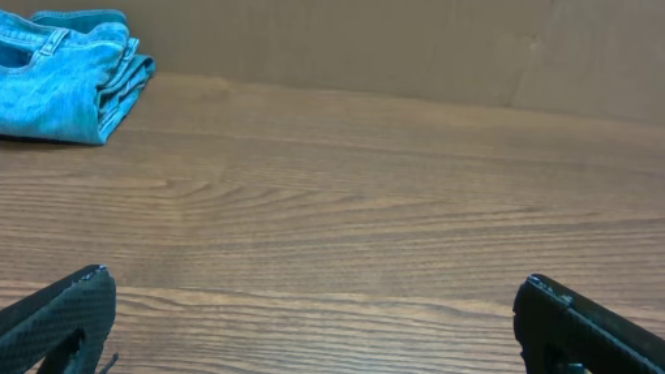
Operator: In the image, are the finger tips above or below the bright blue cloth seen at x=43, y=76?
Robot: In the image, the finger tips are below the bright blue cloth seen at x=43, y=76.
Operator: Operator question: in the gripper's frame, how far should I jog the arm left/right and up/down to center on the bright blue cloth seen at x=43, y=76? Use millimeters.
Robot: Move the gripper 280 mm left and 57 mm down.
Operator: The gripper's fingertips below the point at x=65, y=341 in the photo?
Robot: No.
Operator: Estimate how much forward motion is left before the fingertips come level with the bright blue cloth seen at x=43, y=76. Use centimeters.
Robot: It's 34.2 cm.
